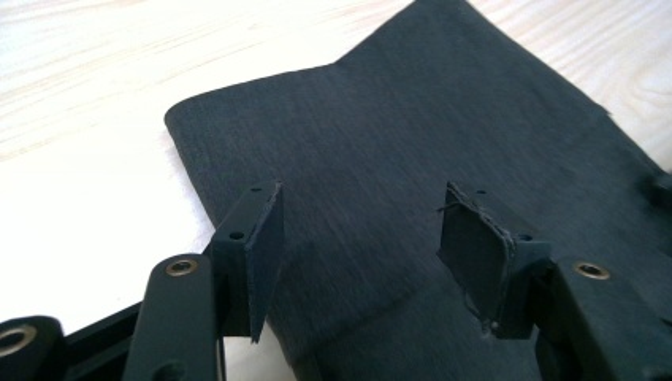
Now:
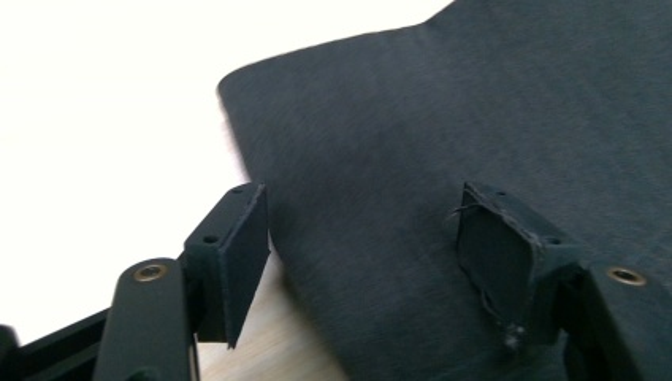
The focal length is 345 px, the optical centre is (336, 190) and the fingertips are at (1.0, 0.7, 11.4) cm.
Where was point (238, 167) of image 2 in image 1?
[185, 188]
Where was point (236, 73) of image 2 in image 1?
[180, 105]
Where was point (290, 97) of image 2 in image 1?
[225, 120]
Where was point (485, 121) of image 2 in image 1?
[381, 136]
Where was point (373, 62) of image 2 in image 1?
[291, 93]
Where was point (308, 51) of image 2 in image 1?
[238, 87]
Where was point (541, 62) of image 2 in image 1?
[421, 92]
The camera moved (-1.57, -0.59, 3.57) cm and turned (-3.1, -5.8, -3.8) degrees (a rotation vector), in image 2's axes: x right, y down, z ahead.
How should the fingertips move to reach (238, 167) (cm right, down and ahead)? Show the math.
Match in image 1: (185, 188)
Lens distortion: small
Corrected for the turn = (185, 188) rotated by (3.1, 5.8, 3.8) degrees = (226, 161)
Shift in x = 226 − 238 = -12 px
Pixels from centre = 226 − 336 = -110 px
Depth = (focal length × move right − pixels from centre × move ahead) / shift = (345 × (-1.57) − (-110) × 3.57) / (-12) = (-541.65 − (-392.7)) / (-12) = -148.95 / (-12) = 12.4 cm
Right of the camera = (x − centre x) × depth / focal length = (238 − 336) × 12.4 / 345 = -3.5 cm
Down from the camera = (y − centre y) × depth / focal length = (167 − 190) × 12.4 / 345 = -0.8 cm
Offset = (right, down, depth) − fingertips = (-3.5, -0.8, 12.4) − (1.0, 0.7, 11.4) = (-4.5, -1.5, 1.0) cm
Between the fingers? maybe
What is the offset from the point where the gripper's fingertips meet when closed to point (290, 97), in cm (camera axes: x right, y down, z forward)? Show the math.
Match in image 1: (225, 120)
Lens distortion: small
Corrected for the turn = (225, 120) rotated by (3.1, 5.8, 3.8) degrees = (267, 96)
Shift in x = 267 − 290 = -23 px
Pixels from centre = 267 − 336 = -69 px
Depth = (focal length × move right − pixels from centre × move ahead) / shift = (345 × (-1.57) − (-69) × 3.57) / (-23) = (-541.65 − (-246.33)) / (-23) = -295.32 / (-23) = 12.8 cm
Right of the camera = (x − centre x) × depth / focal length = (290 − 336) × 12.8 / 345 = -1.7 cm
Down from the camera = (y − centre y) × depth / focal length = (97 − 190) × 12.8 / 345 = -3.5 cm
Offset = (right, down, depth) − fingertips = (-1.7, -3.5, 12.8) − (1.0, 0.7, 11.4) = (-2.7, -4.2, 1.4) cm
Between the fingers? no
